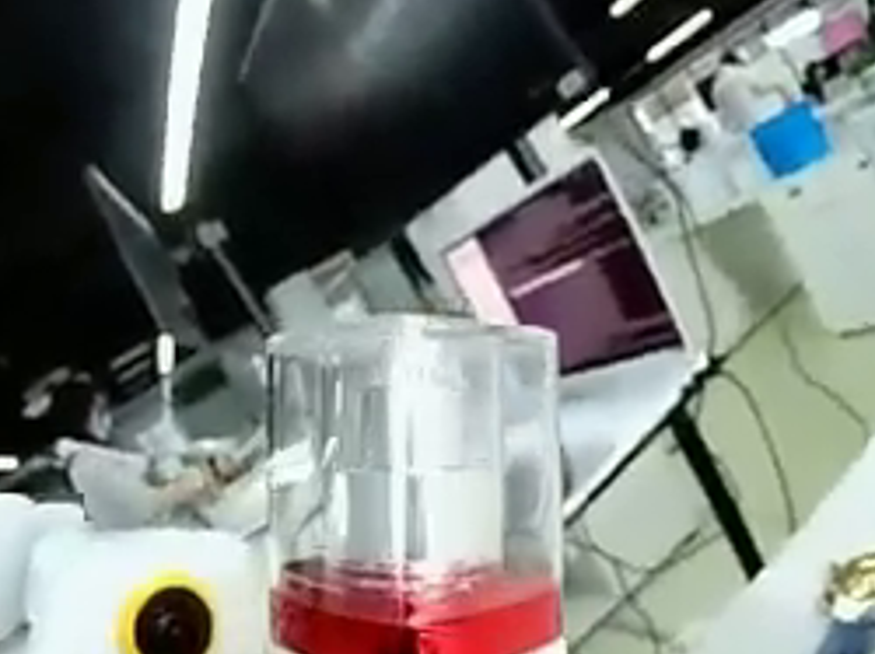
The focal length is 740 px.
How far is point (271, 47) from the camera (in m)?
0.93
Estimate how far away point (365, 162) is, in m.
0.91
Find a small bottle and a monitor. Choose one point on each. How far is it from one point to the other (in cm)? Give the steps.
Small bottle: pixel (414, 428), depth ≈ 8.7 cm
Monitor: pixel (561, 264), depth ≈ 81.7 cm
Difference across the image ≈ 20.7 cm
Depth difference = 81.7 - 8.7 = 73.0 cm
Distance = √(difference across the image² + depth difference²) = √(20.7² + 73.0²) = 75.9 cm
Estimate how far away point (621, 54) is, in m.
5.45
